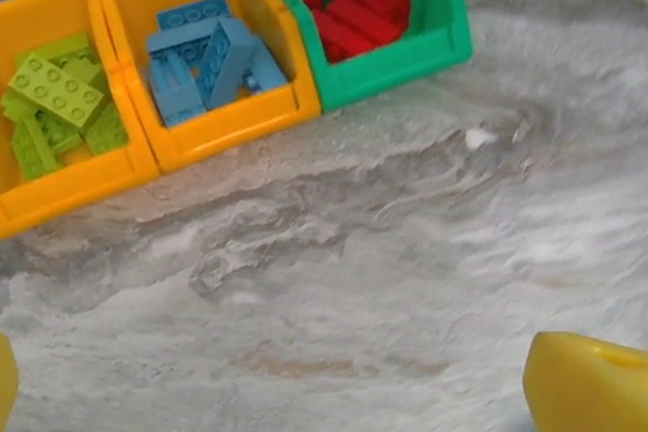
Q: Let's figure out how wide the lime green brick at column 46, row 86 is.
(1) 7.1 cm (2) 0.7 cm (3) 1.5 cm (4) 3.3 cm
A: (4) 3.3 cm
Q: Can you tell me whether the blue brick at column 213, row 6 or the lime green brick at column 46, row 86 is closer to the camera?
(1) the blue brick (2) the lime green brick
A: (2) the lime green brick
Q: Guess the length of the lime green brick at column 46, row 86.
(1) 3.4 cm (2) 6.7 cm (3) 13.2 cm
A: (2) 6.7 cm
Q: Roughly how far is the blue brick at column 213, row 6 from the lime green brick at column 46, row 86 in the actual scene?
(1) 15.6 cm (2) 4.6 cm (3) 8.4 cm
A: (1) 15.6 cm
